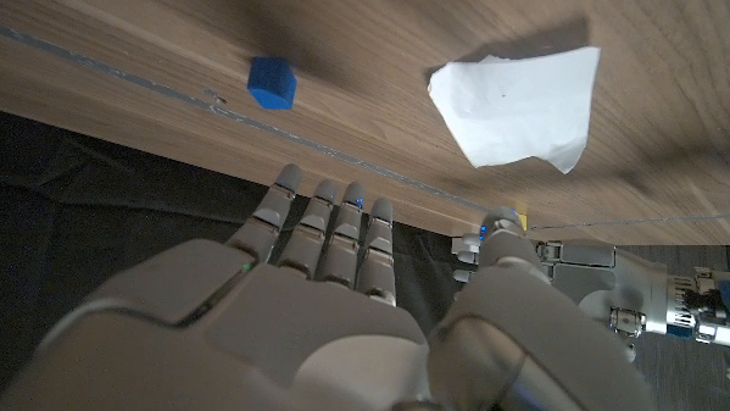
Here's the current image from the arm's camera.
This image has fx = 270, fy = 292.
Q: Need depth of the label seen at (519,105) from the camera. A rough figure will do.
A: about 21 cm
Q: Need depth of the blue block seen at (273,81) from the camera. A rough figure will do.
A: about 20 cm
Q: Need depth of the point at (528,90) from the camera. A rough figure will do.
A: about 19 cm
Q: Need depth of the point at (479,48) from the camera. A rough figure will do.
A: about 17 cm
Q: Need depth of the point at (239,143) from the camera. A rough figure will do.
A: about 37 cm
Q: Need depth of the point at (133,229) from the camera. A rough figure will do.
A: about 45 cm
